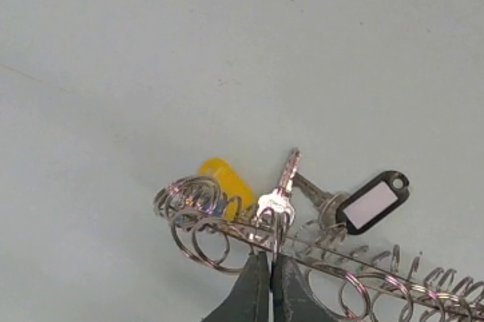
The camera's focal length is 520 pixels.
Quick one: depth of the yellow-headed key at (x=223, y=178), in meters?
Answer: Roughly 0.313 meters.
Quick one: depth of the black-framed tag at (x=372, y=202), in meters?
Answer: Roughly 0.303 meters.
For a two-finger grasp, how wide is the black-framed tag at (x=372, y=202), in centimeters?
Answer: roughly 2.1 centimeters
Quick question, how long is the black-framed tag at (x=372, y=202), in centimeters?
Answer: That's around 4.6 centimeters.
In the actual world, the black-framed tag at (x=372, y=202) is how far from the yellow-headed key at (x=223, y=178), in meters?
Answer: About 0.089 meters.
